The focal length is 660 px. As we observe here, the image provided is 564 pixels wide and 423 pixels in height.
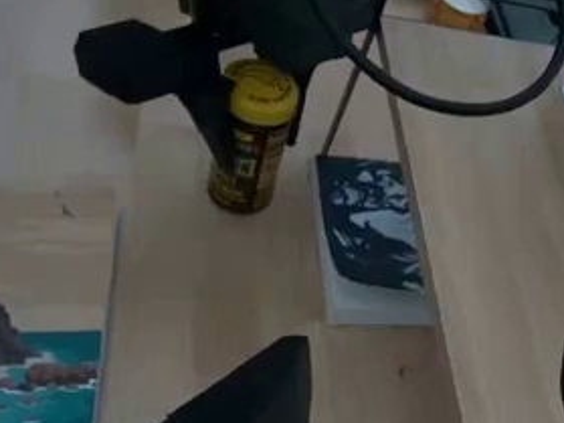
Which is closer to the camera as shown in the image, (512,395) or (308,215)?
(512,395)

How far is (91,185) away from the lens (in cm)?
48.2

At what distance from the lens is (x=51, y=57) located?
0.549 m

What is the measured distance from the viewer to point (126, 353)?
1.365 feet

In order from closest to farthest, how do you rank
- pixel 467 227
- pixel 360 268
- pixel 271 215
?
pixel 467 227
pixel 360 268
pixel 271 215

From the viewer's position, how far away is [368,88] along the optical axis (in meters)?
0.594

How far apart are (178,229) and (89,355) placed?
114 millimetres

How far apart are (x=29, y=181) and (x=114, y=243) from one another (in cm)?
7.8

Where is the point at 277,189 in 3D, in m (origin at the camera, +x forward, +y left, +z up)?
(0.514, 0.001, 0.017)

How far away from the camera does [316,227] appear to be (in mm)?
496

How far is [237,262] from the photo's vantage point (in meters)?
0.468

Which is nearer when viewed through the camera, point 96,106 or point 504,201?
point 504,201

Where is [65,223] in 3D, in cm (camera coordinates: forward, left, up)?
(44.6, 13.7, -0.9)

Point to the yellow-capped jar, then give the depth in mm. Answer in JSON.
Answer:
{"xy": [253, 134], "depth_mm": 427}

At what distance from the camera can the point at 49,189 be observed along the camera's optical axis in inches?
18.26

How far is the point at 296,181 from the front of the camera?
0.522m

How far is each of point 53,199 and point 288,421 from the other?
15.73 inches

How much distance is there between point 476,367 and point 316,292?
0.190 m
